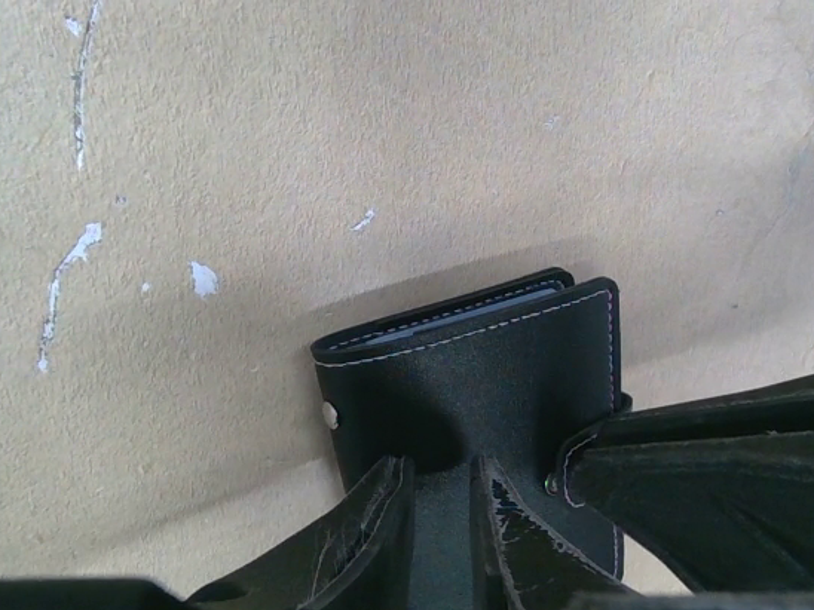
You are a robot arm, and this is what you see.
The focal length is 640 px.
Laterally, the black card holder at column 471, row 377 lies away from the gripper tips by 0.7 cm to the right.
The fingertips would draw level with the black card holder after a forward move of 1.9 cm.
